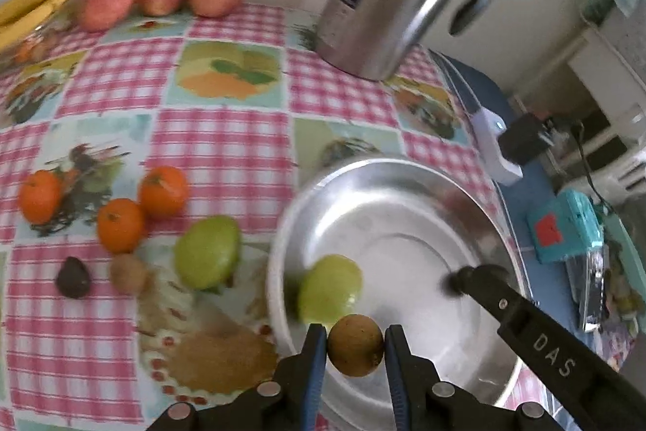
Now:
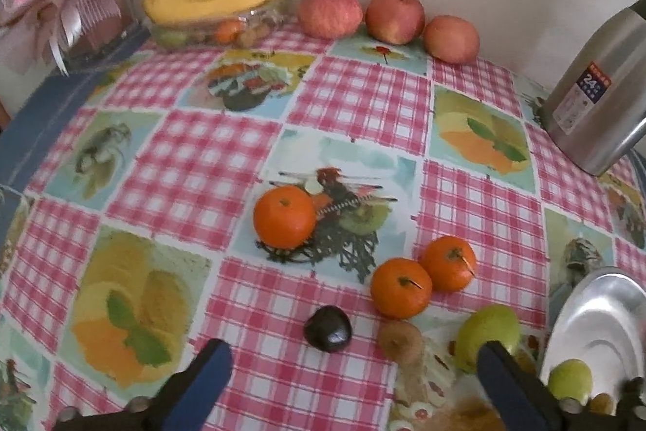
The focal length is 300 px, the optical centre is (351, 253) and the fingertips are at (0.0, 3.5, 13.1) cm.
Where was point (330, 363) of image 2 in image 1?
[85, 309]
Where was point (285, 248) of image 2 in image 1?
[42, 222]
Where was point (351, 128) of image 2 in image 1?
[101, 104]
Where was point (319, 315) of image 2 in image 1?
[63, 269]
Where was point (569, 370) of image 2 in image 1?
[322, 267]
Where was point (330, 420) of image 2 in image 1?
[97, 362]
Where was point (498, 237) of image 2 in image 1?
[232, 156]
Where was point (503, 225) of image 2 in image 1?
[238, 145]
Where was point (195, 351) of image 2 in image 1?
[7, 331]
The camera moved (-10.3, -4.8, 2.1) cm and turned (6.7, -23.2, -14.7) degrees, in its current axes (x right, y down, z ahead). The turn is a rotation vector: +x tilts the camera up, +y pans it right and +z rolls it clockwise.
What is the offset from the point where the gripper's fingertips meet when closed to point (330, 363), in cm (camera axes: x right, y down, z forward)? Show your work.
Same point in image 1: (85, 309)
Lens distortion: too large to triangulate
Depth by eye ≈ 17.3 cm
Right of the camera ≈ -1.3 cm
Down from the camera ≈ 6.7 cm
Offset = (right, down, depth) − fingertips = (-1.3, 6.7, 17.3) − (0.0, 3.5, 13.1) = (-1.3, 3.2, 4.2) cm
Between the fingers? no
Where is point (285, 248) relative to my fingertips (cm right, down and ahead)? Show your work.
Same point in image 1: (42, 222)
Lens distortion: too large to triangulate
Depth by eye ≈ 18.4 cm
Right of the camera = (x − centre x) × depth / focal length = (285 − 351) × 18.4 / 300 = -4.0 cm
Down from the camera = (y − centre y) × depth / focal length = (248 − 253) × 18.4 / 300 = -0.3 cm
Offset = (right, down, depth) − fingertips = (-4.0, -0.3, 18.4) − (0.0, 3.5, 13.1) = (-4.0, -3.8, 5.3) cm
Between the fingers? no
